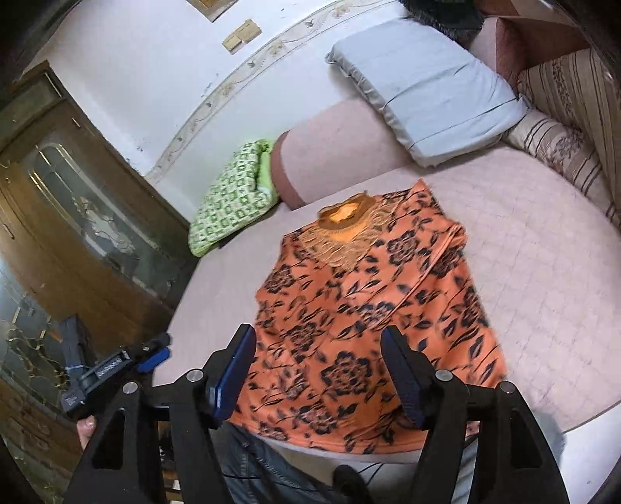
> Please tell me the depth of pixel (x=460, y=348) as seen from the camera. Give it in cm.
25.0
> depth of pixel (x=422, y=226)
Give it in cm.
40.4
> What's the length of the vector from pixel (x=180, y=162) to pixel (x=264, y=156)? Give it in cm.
59.9
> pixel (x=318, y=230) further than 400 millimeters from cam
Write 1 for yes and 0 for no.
1
